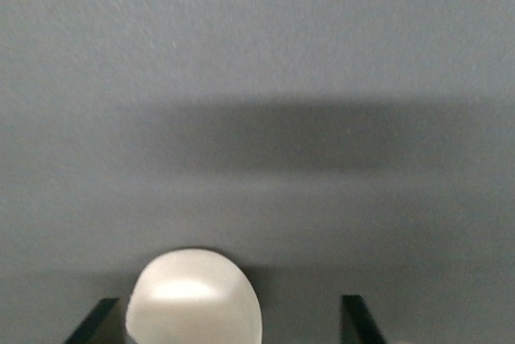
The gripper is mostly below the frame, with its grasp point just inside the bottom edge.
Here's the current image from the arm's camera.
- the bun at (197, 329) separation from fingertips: 0.017 m
